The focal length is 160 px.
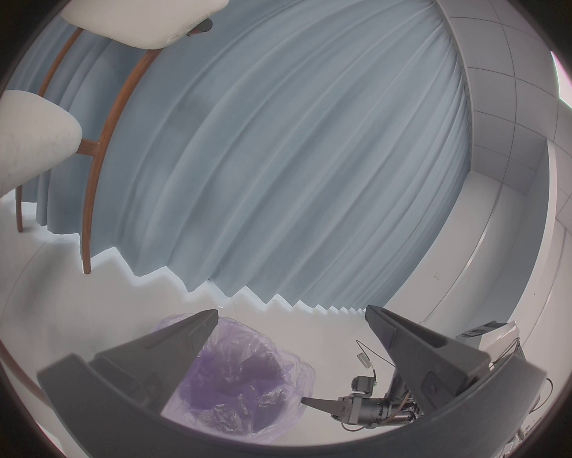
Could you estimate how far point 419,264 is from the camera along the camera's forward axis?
178.9 cm

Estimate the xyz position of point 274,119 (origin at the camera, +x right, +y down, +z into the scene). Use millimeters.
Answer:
(-38, -332, 426)

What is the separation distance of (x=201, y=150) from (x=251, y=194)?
0.189 meters

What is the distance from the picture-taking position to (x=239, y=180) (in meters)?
0.455

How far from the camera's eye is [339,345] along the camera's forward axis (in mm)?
830

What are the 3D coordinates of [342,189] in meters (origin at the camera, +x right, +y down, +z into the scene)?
(0.243, -0.173, 0.655)

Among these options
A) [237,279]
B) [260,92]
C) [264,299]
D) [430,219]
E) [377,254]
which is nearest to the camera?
[260,92]

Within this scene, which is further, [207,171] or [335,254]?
[335,254]

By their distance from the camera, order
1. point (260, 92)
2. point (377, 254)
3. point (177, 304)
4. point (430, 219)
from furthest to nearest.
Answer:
point (430, 219) > point (377, 254) > point (177, 304) > point (260, 92)

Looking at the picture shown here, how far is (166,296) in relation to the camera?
46.3 cm

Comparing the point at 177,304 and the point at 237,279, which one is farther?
the point at 237,279

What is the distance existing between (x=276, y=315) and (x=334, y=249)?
1.545 ft

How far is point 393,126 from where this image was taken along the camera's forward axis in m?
0.580

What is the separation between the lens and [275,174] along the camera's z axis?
555 mm

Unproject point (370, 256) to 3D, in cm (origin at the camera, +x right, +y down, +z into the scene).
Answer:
(59.6, 19.4, 101.9)

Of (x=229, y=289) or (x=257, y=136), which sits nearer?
(x=257, y=136)

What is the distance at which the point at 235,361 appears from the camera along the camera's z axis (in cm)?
26.0

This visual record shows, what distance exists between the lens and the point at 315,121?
0.513 metres

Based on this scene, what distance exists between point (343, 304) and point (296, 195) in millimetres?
1131

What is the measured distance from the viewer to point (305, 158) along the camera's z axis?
53.8 centimetres

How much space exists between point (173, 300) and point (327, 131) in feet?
2.727

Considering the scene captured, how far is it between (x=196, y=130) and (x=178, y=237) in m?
0.378

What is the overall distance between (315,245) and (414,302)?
6.931ft
